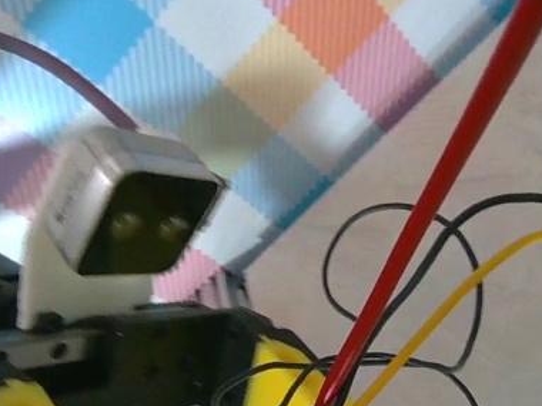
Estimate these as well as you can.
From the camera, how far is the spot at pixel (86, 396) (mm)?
184 mm
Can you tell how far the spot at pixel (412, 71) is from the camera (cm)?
65.3 cm
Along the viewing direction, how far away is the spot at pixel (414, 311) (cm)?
43.9 cm
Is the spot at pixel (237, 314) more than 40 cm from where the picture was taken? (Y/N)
N
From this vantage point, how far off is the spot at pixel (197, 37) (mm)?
590 mm
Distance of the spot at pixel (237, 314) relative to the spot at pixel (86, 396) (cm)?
6.8 cm
